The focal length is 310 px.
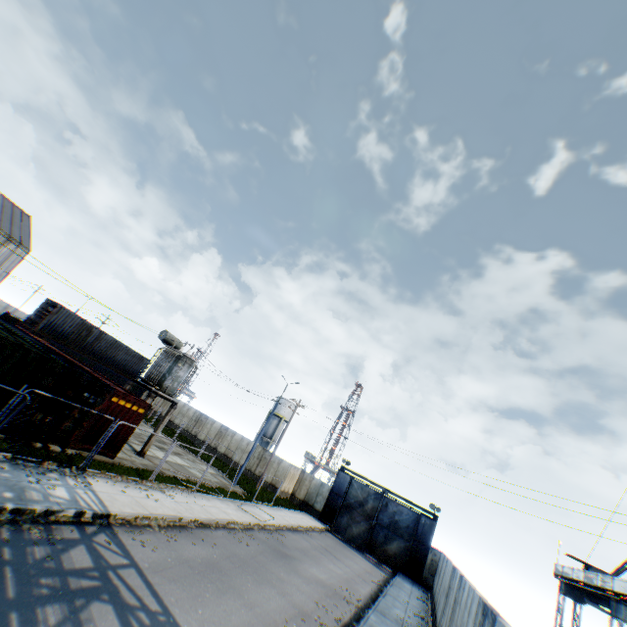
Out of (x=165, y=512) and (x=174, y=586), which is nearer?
(x=174, y=586)

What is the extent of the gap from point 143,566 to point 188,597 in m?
1.52

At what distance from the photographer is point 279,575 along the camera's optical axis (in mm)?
13594

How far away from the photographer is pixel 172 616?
7.50 metres

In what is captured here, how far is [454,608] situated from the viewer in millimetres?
11844

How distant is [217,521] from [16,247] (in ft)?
167

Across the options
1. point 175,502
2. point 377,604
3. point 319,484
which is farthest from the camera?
point 319,484

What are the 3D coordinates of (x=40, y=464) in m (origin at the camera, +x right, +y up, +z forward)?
(-9.34, -5.18, 10.73)

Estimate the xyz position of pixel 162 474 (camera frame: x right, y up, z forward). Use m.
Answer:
(-8.95, -9.53, 18.55)

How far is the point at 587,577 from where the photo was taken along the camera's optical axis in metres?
21.6

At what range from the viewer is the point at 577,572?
23141 millimetres

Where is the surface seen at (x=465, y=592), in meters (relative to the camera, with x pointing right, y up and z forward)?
(5.02, -9.18, 10.32)

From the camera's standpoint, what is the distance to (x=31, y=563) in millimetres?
6730

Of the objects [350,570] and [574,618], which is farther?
[574,618]

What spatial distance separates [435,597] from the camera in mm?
21781

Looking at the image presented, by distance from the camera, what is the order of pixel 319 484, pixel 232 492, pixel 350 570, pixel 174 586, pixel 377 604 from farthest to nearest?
1. pixel 319 484
2. pixel 232 492
3. pixel 350 570
4. pixel 377 604
5. pixel 174 586

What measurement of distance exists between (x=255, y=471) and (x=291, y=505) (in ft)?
18.3

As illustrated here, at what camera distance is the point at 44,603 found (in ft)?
19.5

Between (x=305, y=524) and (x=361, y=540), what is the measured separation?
30.5ft

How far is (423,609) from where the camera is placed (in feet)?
67.6

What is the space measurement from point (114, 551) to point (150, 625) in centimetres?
280

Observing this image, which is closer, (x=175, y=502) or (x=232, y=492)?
(x=175, y=502)

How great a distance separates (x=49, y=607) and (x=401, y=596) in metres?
22.8
